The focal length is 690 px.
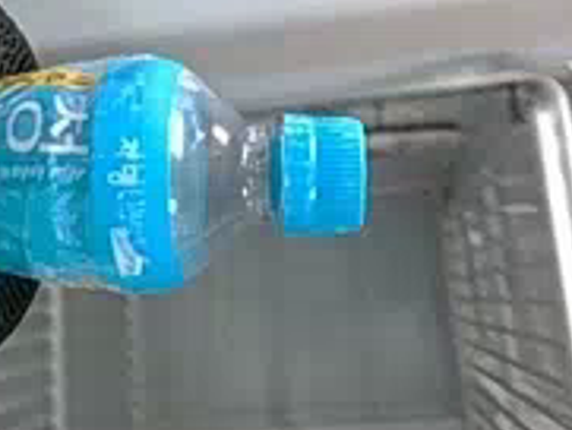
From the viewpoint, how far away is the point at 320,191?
17.6cm

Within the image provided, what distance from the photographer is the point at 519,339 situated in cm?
38.2

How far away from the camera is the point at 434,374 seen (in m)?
0.593

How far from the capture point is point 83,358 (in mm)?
530

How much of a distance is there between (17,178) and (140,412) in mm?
508

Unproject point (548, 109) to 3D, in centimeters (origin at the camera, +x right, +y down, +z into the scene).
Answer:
(10.0, -4.1, 26.4)

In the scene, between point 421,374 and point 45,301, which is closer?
point 45,301

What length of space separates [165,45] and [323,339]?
41.1 centimetres

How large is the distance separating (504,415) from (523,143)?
0.210m

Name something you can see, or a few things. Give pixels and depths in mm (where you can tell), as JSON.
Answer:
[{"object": "bright blue band", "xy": [150, 175]}, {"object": "label", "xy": [52, 181], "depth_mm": 132}, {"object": "blue-capped bottle", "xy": [225, 175]}]

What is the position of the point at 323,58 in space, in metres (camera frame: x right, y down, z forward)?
(0.015, -0.061, 0.264)

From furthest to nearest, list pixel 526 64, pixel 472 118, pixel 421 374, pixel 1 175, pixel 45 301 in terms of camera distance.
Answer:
pixel 421 374, pixel 45 301, pixel 472 118, pixel 526 64, pixel 1 175

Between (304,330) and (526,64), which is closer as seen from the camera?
(526,64)

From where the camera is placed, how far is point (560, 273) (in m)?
0.256

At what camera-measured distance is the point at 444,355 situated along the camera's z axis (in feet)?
1.945

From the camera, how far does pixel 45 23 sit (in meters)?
0.235

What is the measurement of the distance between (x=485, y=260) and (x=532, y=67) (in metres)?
0.181

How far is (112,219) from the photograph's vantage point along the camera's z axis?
5.19 inches
